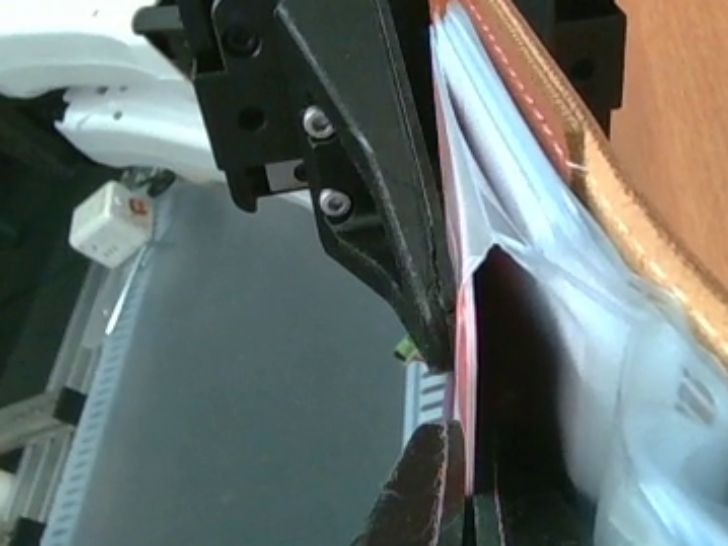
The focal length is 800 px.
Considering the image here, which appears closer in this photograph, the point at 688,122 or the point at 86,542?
the point at 688,122

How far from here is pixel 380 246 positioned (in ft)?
0.541

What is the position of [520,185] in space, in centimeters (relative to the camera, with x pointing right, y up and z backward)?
(1.7, 1.0, -8.7)

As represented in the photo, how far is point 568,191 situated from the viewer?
81 millimetres

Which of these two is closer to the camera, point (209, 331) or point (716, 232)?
point (716, 232)

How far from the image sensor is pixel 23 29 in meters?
0.383

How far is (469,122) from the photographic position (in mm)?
98

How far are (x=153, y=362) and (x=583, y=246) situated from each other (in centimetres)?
69.1

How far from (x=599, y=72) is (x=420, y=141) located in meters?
0.082

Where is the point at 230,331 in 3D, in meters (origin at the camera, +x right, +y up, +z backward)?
(-0.106, -0.046, -0.678)

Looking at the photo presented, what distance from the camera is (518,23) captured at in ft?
0.309

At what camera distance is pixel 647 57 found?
1.679 feet

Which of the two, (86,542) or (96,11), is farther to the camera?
(86,542)

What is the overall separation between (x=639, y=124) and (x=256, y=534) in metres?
0.363

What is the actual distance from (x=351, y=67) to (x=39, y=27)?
284mm

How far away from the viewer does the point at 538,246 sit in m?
0.084

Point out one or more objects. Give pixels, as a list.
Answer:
- card (463,331)

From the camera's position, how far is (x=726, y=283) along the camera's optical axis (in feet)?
1.317
